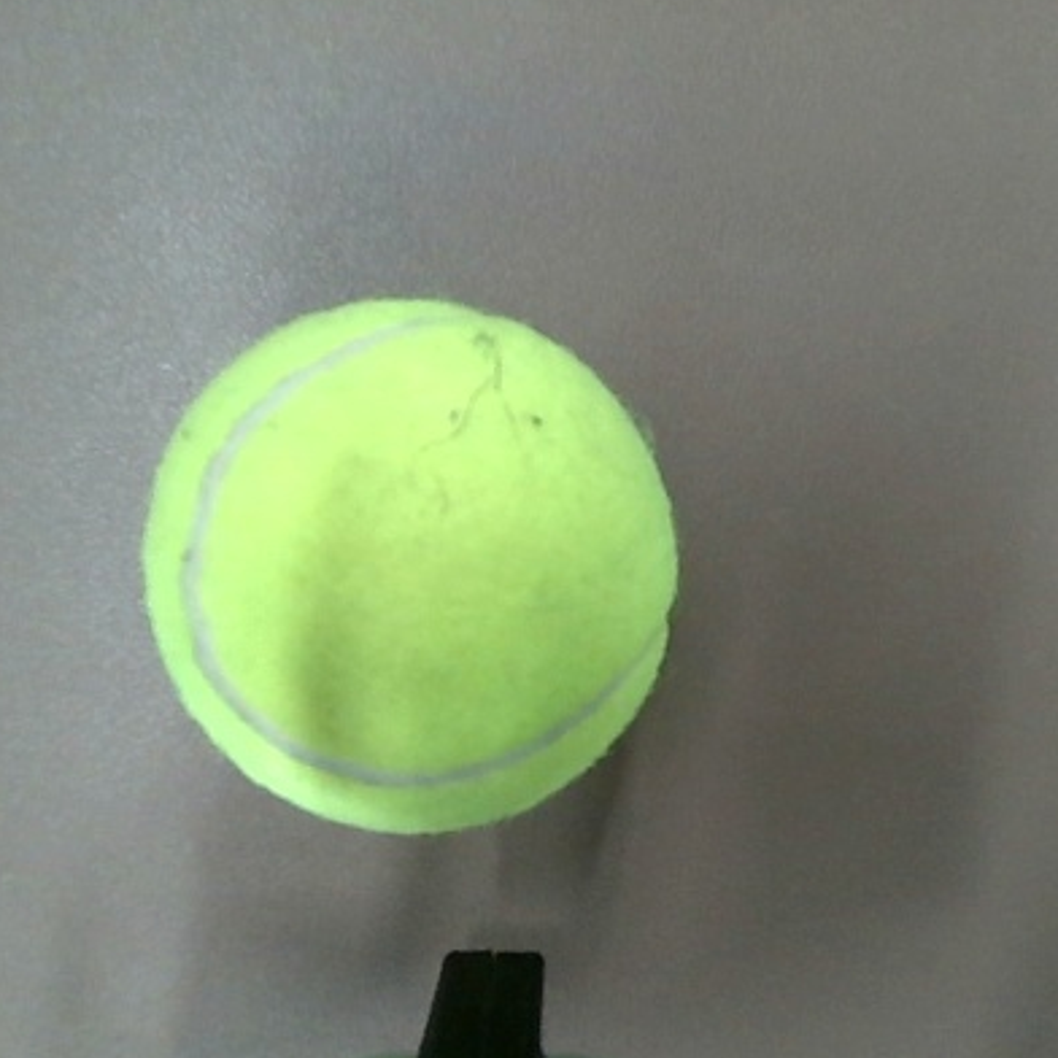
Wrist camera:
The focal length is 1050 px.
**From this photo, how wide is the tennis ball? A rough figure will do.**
0.06 m

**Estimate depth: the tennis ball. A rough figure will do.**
0.10 m

